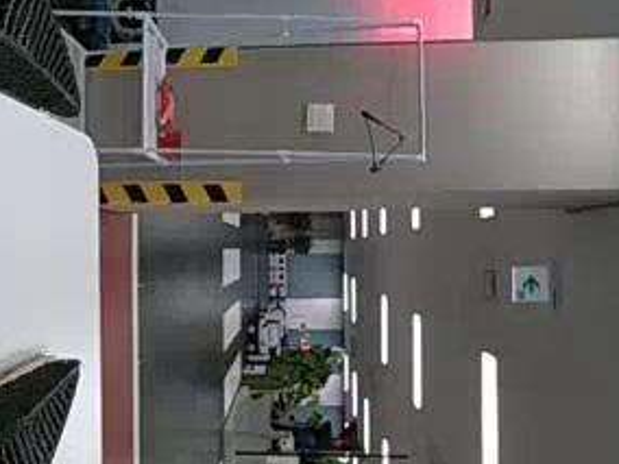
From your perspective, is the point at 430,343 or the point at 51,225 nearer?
the point at 51,225

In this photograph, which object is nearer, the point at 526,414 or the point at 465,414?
the point at 526,414

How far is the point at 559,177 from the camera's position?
2.170m

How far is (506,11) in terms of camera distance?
3.857 meters

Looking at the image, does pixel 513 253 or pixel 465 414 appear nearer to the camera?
pixel 513 253

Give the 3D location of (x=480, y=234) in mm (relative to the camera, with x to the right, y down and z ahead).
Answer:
(1521, 20, 4378)

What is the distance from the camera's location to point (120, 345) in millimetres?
2822

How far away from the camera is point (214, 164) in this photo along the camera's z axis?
2.042 m

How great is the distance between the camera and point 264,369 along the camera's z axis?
947.2 centimetres

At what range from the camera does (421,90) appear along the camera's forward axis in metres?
2.056

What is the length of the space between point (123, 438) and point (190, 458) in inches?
74.97

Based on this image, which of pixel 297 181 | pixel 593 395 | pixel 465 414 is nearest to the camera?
pixel 297 181

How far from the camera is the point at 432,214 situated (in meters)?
5.939

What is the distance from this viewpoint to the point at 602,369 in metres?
2.677

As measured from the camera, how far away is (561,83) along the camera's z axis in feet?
7.188

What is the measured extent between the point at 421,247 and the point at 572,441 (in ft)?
11.761

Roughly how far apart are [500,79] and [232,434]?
6.301 m

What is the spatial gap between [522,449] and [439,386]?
2.072 metres

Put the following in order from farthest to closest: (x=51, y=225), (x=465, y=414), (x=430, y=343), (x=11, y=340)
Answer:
(x=430, y=343) > (x=465, y=414) > (x=51, y=225) > (x=11, y=340)

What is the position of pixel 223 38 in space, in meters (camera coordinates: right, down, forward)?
(-0.410, -0.917, 2.205)

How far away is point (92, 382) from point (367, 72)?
1936 mm

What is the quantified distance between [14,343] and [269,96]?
1914mm

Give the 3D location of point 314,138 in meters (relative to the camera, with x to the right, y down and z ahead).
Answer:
(0.019, -0.426, 2.163)
